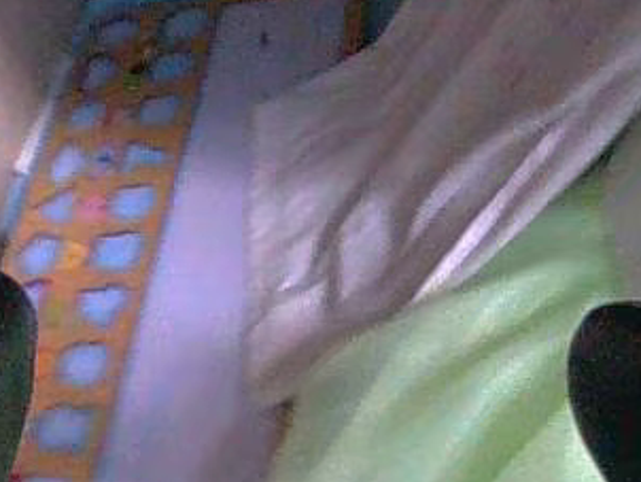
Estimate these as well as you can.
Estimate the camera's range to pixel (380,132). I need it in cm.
44.8
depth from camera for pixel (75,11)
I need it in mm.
595
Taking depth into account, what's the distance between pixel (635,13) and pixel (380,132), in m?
0.181
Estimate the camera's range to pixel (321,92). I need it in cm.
50.1
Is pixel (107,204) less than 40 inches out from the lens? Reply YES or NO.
YES
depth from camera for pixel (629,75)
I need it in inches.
11.3
